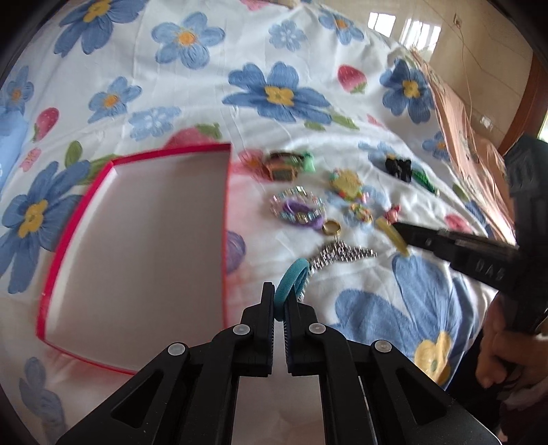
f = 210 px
Answer this for the image: the spot at x=290, y=169 closer to the camera than the spot at x=158, y=85? (Y/N)

Y

So how far away from us is the spot at x=387, y=193 in this picture? Answer in a sentence.

In camera coordinates, the spot at x=387, y=193 has a depth of 31.1 centimeters.

Seen from the camera, which is farther off, the spot at x=350, y=301 or the spot at x=251, y=364? Answer in a sentence.

Of the spot at x=350, y=301 and the spot at x=251, y=364, the camera is farther from the spot at x=350, y=301.

Which one is deeper in the image, the spot at x=132, y=315 or the spot at x=368, y=365? Answer in a sentence.

Out of the spot at x=368, y=365 and the spot at x=132, y=315, the one further from the camera is the spot at x=132, y=315.

What is the distance between the spot at x=251, y=364 and the spot at x=132, y=315, measured point to point? Answer in a sentence.

The distance separating the spot at x=251, y=364 and the spot at x=132, y=315 is roughly 14.6 centimeters.

